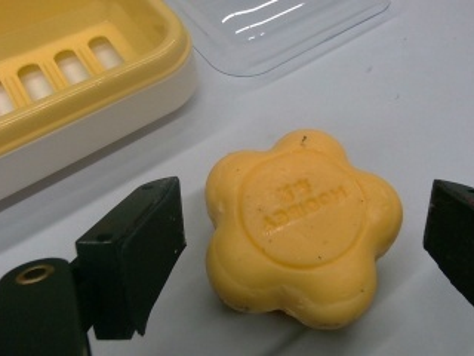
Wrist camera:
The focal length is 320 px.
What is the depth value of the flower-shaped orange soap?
roughly 3.6 inches
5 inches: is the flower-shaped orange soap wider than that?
no
